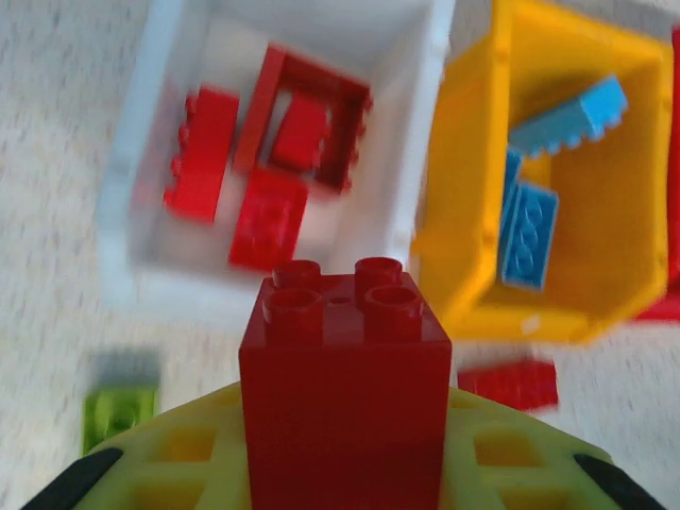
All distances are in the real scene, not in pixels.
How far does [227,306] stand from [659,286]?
0.23 meters

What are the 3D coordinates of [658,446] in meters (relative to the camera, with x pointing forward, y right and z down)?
(0.324, 0.252, 0.152)

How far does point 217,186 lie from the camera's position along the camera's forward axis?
19.8cm

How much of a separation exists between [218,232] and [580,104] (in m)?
0.21

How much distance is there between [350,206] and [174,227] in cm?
9.6

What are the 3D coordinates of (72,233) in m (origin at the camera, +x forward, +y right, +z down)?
(0.208, -0.136, -0.011)

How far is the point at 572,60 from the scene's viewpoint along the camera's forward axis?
237mm

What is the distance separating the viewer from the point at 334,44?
23.8 cm

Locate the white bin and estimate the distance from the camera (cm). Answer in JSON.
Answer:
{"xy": [139, 181], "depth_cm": 15.5}

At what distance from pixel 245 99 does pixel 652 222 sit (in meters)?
0.23

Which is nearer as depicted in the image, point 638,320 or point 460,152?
point 460,152

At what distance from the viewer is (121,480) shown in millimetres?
54

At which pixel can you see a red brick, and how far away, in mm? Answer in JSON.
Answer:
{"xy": [342, 404], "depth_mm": 56}

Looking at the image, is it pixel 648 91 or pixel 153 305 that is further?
pixel 648 91

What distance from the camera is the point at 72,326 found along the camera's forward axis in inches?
8.14

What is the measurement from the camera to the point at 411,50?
0.20 m

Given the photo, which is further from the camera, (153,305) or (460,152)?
(460,152)

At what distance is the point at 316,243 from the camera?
24.4cm

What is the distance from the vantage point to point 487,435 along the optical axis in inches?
2.68
